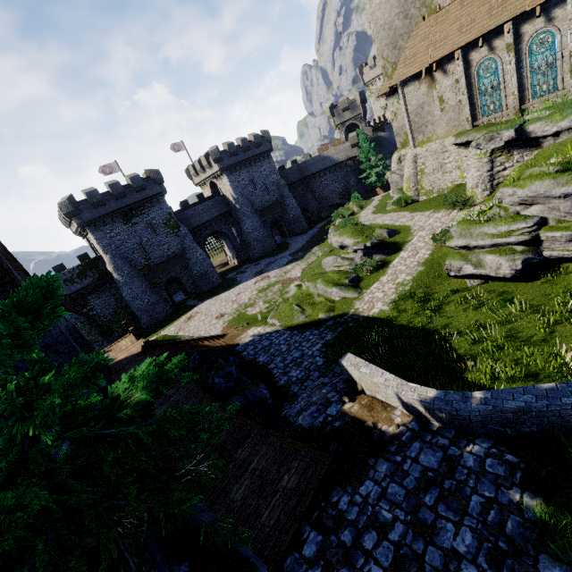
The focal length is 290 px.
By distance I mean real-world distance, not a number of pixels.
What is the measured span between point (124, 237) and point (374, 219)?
2955 centimetres

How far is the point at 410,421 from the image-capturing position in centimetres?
697

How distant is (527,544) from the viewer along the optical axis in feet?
14.4

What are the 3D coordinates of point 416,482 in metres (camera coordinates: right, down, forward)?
(2.63, 3.94, 5.74)

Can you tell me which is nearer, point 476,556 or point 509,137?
point 476,556

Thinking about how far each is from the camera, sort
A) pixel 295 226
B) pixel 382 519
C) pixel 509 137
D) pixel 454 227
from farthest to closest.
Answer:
pixel 295 226 > pixel 509 137 > pixel 454 227 > pixel 382 519

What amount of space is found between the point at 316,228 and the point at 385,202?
15.6 meters

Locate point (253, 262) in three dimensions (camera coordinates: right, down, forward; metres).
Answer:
(-5.17, -3.76, 45.34)

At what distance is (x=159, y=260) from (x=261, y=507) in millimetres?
36190

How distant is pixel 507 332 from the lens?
419 inches

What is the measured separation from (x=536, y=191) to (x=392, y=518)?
13384 millimetres

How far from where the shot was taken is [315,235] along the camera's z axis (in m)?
44.5

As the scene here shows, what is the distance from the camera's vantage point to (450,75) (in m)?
22.3

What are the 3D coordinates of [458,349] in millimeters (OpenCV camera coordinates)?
(6557, 2389, 10844)

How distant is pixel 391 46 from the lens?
26.5m

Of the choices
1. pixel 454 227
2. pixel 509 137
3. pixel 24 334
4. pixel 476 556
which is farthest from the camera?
pixel 509 137

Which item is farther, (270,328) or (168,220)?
(168,220)

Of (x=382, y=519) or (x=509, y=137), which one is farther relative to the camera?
(x=509, y=137)

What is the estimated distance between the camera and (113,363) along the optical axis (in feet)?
59.2

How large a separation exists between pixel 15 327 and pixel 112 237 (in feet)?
118

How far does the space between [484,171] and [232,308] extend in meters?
23.9

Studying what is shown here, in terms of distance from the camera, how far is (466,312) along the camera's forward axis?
40.9 ft

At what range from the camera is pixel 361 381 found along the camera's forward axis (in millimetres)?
8383
